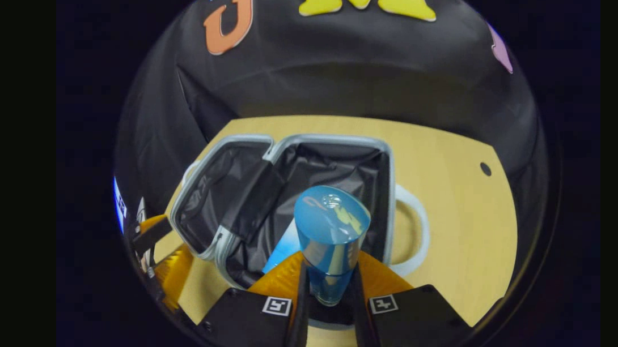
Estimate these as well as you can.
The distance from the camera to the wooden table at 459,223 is 25.4cm.
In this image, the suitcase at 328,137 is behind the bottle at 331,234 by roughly 28.1cm.
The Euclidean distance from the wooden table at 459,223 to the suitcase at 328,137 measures 32.1cm.
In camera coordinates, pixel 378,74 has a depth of 46.1cm.
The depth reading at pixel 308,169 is 37.6cm.
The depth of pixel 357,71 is 47.4cm.
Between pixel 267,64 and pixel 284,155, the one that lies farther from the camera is pixel 267,64.
